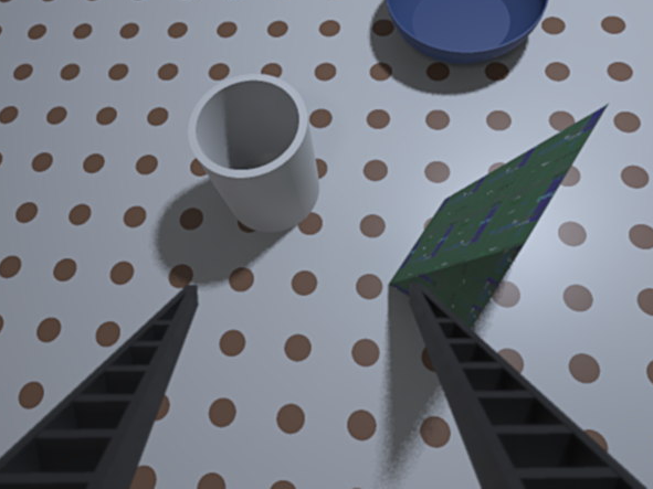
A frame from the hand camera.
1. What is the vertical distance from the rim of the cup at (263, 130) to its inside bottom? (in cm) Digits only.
8.9
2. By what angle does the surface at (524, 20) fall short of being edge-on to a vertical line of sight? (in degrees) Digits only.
42
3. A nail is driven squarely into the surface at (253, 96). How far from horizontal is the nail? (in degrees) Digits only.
1
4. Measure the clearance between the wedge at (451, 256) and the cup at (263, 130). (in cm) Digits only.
7.8
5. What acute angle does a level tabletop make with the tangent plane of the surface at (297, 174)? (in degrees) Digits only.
89
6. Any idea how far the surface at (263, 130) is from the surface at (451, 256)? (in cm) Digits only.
18.1
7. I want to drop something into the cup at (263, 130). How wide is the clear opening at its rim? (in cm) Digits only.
6.6
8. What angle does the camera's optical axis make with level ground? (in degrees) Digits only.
68
